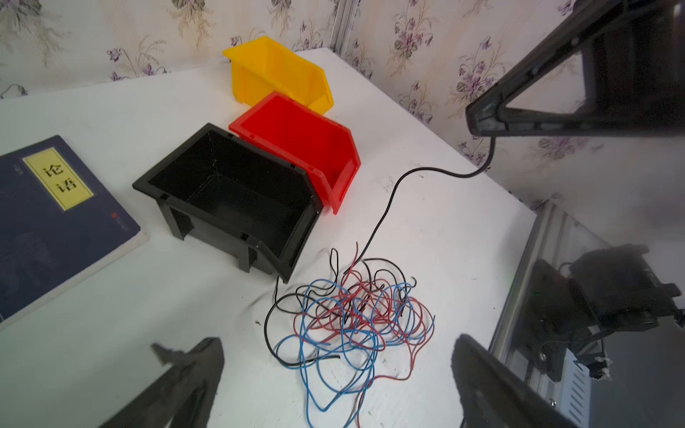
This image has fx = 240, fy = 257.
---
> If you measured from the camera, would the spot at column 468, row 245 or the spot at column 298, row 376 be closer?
spot at column 298, row 376
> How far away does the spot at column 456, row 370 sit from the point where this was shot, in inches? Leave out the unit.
3.7
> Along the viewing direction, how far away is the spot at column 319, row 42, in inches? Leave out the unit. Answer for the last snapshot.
29.0
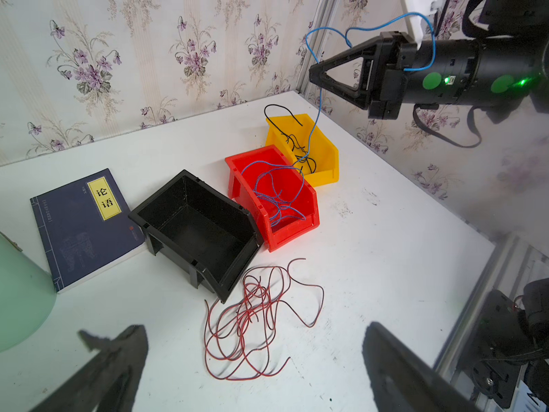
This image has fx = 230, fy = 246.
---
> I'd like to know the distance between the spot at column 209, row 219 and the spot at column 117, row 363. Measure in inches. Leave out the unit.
14.5
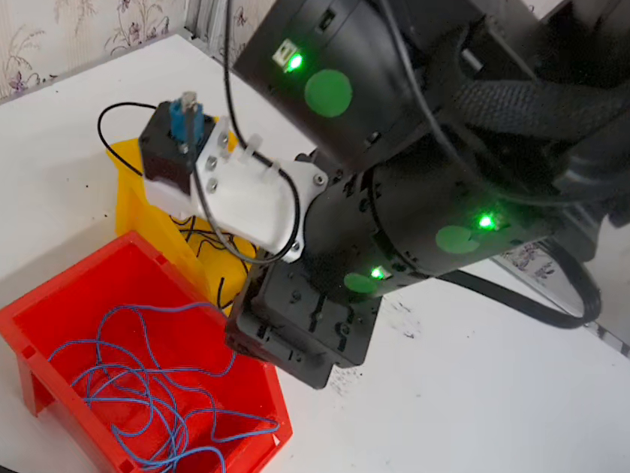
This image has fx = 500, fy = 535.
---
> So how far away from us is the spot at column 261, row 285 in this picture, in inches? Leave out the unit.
10.0
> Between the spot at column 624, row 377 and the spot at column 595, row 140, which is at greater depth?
spot at column 624, row 377
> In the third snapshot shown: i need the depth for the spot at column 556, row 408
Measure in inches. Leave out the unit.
20.5
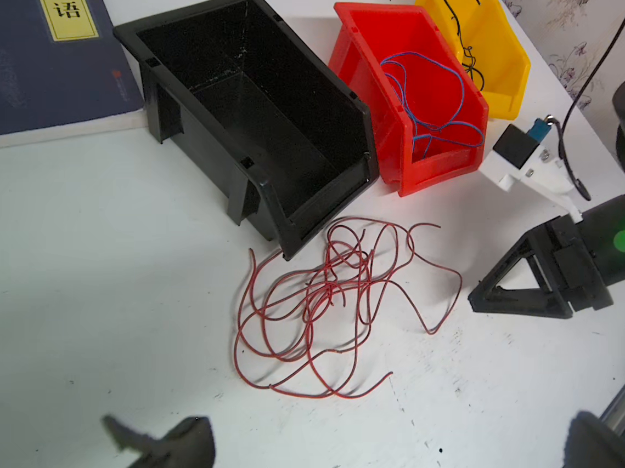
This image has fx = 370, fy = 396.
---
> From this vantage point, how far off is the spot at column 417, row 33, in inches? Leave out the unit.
15.9
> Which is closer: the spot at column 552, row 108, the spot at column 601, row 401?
spot at column 601, row 401
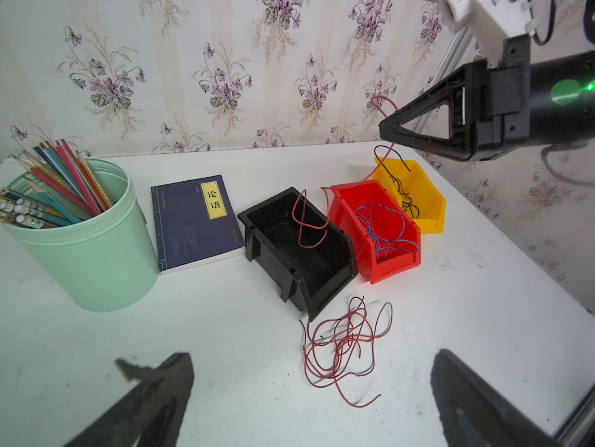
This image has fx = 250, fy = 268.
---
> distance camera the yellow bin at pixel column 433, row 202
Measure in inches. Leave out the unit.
21.5
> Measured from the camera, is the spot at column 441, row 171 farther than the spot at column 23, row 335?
yep
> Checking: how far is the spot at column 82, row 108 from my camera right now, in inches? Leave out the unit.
19.5
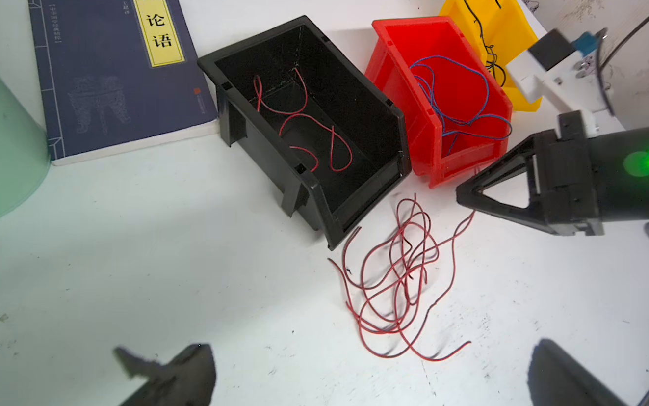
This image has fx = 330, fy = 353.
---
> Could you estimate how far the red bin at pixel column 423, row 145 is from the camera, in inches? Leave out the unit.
13.3
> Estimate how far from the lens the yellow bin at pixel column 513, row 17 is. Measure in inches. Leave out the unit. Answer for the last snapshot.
17.2
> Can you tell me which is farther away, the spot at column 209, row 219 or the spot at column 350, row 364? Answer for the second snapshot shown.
spot at column 209, row 219
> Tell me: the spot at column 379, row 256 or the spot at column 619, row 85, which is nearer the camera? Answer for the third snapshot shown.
spot at column 619, row 85
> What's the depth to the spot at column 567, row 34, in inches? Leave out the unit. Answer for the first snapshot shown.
4.2
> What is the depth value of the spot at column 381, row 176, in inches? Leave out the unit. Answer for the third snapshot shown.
8.3
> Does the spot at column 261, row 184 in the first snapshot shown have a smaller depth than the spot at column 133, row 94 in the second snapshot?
yep
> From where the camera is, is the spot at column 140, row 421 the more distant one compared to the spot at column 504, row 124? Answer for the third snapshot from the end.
nope
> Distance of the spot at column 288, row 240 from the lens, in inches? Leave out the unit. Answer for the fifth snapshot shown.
18.6
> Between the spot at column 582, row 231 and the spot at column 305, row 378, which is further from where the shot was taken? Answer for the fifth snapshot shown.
spot at column 582, row 231
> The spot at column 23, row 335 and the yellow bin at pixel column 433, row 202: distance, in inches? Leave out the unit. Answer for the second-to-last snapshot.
27.2
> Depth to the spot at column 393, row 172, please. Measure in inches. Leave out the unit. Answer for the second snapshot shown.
26.6
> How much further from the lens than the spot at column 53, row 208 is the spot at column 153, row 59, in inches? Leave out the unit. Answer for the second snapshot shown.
5.3
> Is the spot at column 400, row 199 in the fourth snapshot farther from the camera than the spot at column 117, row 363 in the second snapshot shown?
yep
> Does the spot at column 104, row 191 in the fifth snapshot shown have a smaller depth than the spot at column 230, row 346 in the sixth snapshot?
nope
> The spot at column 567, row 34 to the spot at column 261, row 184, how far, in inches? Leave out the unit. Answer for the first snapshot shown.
12.8
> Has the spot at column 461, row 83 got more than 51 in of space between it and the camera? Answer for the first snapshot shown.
nope
